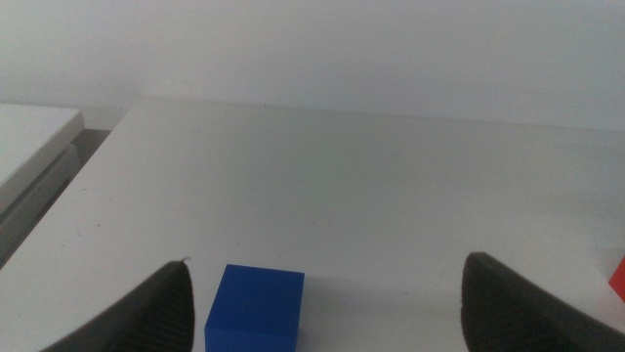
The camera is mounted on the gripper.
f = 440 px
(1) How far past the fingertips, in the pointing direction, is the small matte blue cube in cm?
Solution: 10.3cm
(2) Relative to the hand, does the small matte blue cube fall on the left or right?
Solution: left
